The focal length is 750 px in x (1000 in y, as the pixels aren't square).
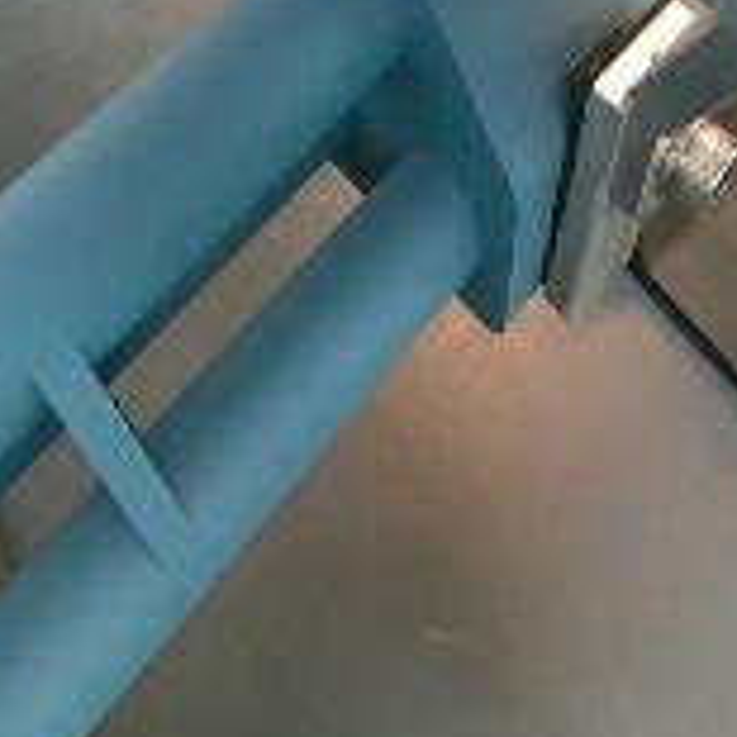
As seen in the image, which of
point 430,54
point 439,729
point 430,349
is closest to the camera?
point 430,54

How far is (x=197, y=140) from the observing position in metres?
0.099

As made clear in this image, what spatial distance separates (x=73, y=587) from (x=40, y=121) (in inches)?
7.83

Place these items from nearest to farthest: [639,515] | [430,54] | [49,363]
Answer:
[49,363], [430,54], [639,515]

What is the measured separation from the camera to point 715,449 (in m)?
0.234

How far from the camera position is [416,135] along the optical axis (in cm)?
12.7

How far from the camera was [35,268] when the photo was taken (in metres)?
0.092

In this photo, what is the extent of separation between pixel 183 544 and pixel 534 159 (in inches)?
2.65

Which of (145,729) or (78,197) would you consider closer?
(78,197)

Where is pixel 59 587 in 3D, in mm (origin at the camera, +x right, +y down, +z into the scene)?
(-40, 21, 101)

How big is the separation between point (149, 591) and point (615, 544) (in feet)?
0.517

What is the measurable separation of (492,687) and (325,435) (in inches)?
4.47

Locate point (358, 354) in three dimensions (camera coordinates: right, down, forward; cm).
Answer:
(-0.1, -0.2, 11.6)

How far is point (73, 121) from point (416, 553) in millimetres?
167

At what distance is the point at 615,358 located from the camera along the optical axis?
0.247 m

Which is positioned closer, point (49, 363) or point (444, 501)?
point (49, 363)

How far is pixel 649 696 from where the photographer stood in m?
0.204

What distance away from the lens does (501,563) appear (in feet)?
0.720

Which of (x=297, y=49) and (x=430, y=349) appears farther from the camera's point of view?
(x=430, y=349)

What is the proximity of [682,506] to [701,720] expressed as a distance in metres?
0.047

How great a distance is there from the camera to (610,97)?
104 millimetres

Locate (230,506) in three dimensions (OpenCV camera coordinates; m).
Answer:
(-0.019, 0.014, 0.107)

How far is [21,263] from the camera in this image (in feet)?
0.301
